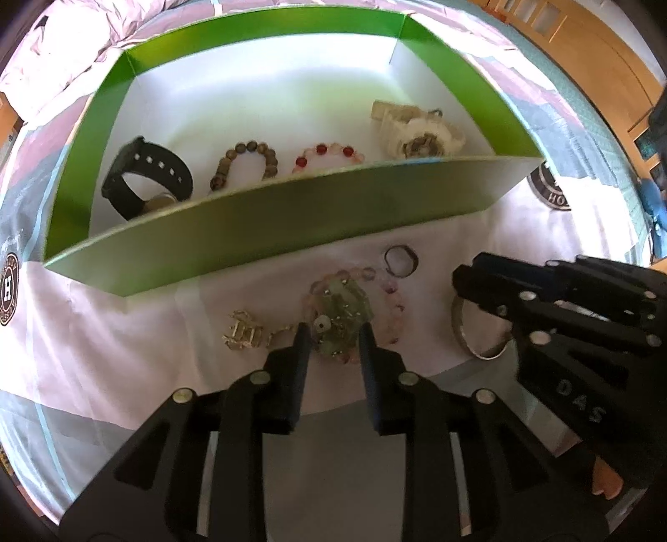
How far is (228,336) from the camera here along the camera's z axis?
0.13 meters

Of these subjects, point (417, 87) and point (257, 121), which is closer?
point (257, 121)

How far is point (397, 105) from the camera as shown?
171 millimetres

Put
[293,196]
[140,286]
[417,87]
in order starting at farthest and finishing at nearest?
[417,87], [140,286], [293,196]

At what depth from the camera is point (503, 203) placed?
18.2 cm

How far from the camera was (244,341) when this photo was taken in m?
0.13

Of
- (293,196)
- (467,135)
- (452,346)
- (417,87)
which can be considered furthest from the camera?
(417,87)

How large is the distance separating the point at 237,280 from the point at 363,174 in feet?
0.29

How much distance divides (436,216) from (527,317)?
101 mm

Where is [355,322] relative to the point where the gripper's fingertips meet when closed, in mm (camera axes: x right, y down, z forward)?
(12, -3, 8)

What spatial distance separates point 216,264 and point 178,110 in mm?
165

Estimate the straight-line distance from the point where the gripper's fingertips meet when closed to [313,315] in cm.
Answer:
1.5

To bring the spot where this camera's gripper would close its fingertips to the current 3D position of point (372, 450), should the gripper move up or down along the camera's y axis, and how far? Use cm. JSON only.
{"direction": "down", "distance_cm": 7.2}

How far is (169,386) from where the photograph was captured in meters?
0.11

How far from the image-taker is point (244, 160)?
160 mm

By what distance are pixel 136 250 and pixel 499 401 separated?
0.14m

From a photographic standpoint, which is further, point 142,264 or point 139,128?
point 139,128

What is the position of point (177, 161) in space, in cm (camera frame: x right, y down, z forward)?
(-7.5, -5.0, 9.9)

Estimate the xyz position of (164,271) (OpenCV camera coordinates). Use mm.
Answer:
(-87, 3, 111)

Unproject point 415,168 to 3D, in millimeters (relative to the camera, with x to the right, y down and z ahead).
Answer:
(32, -38, 93)

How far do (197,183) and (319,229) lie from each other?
0.10m

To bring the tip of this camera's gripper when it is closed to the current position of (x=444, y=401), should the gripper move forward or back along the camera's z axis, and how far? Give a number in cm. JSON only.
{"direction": "back", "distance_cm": 6.4}

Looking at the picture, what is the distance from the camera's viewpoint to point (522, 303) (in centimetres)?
7.7

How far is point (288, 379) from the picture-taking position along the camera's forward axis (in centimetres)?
7.8

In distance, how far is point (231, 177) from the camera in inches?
6.12

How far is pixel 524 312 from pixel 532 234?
0.16 m

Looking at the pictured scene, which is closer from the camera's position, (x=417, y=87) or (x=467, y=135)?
(x=467, y=135)
